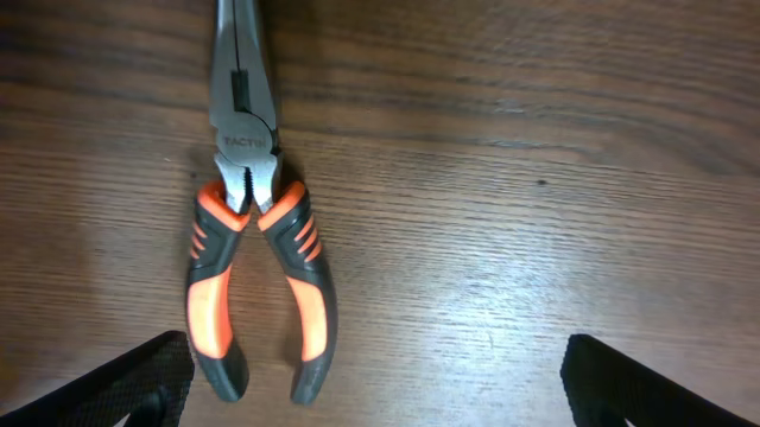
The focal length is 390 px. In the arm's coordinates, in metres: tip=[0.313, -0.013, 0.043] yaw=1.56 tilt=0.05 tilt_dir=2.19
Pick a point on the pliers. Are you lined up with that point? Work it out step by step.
Pliers: pixel (244, 108)
Spot straight below the gripper: (370, 251)
Error right in the image: about -0.037 m
Error up in the image: about 0.054 m
Image right, in the arm's axes = (cos(yaw), sin(yaw)) = (cos(1.56), sin(1.56)) = (0.011, 1.000)
Image up, in the arm's axes = (-sin(yaw), cos(yaw)) = (-1.000, 0.011)
Move = error right * image right + error up * image up = -0.037 * (0.011, 1.000) + 0.054 * (-1.000, 0.011) = (-0.054, -0.036) m
Goal = tip + move = (0.313, -0.013) + (-0.054, -0.036) = (0.259, -0.049) m
Distance to move = sqrt((-0.054)^2 + (-0.036)^2) = 0.065 m
Lined up (within 0.02 m)? 0.065 >= 0.02, so no
